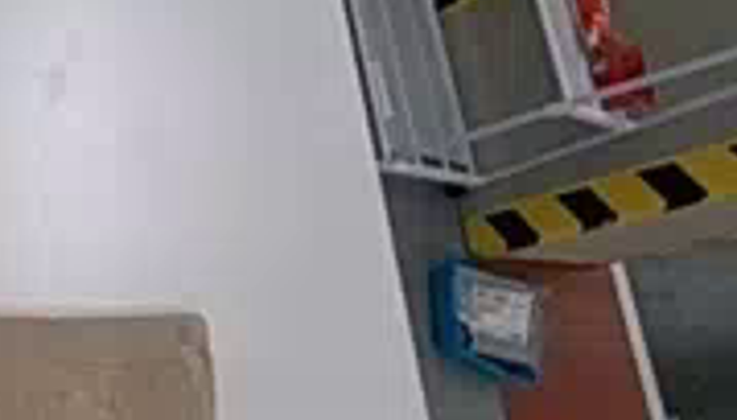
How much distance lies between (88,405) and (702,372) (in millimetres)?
3299

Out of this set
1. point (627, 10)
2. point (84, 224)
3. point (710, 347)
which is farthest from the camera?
point (710, 347)

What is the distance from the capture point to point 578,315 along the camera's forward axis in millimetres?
2693

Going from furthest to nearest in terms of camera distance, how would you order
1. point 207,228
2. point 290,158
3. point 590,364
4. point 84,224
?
point 590,364, point 290,158, point 207,228, point 84,224

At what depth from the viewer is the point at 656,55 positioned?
6.749 feet

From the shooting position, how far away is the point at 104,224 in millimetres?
378

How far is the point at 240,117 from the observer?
1.549 ft

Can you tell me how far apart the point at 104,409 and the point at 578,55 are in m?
1.650

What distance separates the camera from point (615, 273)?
9.804 feet

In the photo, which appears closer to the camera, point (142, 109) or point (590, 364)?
point (142, 109)

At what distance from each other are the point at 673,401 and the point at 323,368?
2825 mm

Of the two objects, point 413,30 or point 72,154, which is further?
point 413,30

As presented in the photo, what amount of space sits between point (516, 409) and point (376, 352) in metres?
1.821

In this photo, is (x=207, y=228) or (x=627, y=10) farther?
(x=627, y=10)

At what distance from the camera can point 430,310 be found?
2.065 meters

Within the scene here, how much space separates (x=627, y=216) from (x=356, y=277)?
1697 mm

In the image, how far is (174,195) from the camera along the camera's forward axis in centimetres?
41.7

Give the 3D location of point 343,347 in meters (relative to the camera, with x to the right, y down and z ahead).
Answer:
(-0.015, 0.073, 0.490)

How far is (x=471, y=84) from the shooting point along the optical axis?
2.294 m

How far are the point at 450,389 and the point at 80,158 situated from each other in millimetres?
1752

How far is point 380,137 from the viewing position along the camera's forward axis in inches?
77.77

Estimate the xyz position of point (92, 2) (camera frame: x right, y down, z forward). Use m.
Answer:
(-0.131, -0.099, 0.405)

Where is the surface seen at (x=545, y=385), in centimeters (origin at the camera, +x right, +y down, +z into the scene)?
(43.0, 43.5, 242.0)
